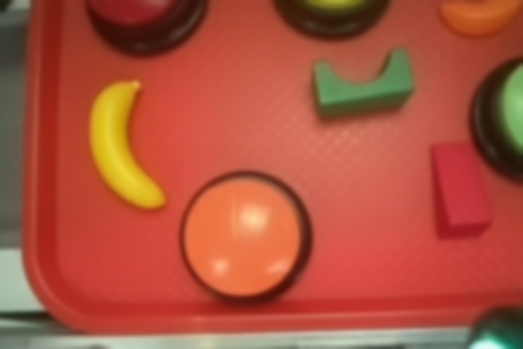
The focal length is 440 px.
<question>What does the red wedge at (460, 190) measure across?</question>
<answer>0.03 m</answer>
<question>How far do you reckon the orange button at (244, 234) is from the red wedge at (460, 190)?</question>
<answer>0.14 m</answer>
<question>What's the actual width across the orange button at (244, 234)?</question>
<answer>0.08 m</answer>
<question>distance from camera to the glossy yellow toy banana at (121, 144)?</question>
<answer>0.29 m</answer>
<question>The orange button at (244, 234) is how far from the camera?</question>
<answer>0.26 m</answer>
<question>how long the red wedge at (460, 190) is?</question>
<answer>0.06 m</answer>
